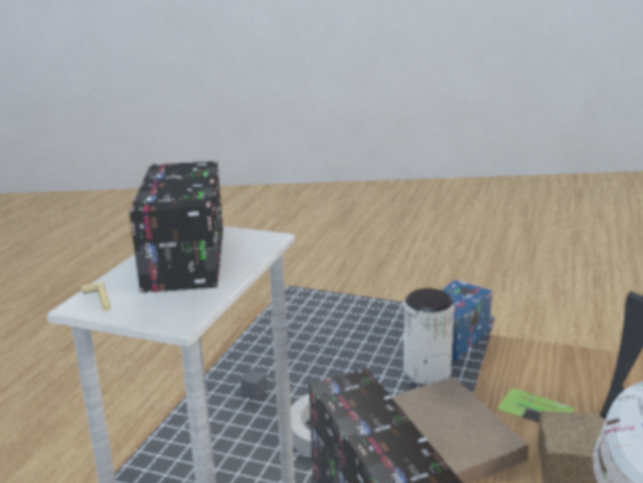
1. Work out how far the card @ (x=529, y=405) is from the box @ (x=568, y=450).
6.1 inches
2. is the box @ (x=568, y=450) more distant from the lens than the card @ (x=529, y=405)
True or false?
false
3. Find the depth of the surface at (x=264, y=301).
116.7 inches
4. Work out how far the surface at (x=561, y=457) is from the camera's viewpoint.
31.3 inches
